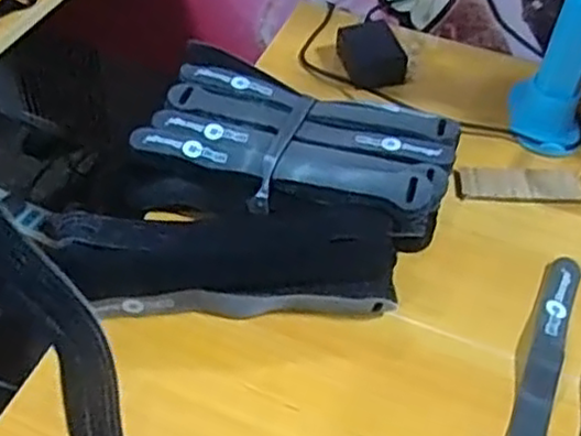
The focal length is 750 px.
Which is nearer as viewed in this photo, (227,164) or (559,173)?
(227,164)

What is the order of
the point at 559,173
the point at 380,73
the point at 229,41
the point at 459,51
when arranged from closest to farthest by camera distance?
1. the point at 559,173
2. the point at 380,73
3. the point at 459,51
4. the point at 229,41

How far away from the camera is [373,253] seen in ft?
1.545

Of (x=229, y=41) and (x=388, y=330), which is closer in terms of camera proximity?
(x=388, y=330)

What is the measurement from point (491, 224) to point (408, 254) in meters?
0.072

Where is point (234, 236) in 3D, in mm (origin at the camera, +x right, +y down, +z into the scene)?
(-35, 11, 471)

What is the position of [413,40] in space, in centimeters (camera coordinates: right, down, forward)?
(12.4, -17.9, 76.3)

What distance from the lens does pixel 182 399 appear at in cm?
42.8

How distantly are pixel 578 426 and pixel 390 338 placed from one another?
11.6 centimetres

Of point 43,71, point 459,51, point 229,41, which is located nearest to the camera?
point 459,51

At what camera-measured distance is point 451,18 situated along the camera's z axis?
2.443 ft

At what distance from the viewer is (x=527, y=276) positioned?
0.510m

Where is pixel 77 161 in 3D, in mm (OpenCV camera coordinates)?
(-370, -98, 1304)

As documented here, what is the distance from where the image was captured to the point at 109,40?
4.129 ft

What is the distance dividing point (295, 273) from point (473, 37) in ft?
1.302

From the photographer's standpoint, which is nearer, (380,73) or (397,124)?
(397,124)

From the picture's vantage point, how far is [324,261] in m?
0.465

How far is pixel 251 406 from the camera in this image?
42.7 cm

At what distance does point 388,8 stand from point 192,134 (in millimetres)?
329

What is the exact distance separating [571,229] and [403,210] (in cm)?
14.9

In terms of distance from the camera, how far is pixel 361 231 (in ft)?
1.543

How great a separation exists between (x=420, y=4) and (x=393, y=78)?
0.133 m

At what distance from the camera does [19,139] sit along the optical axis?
1.338m
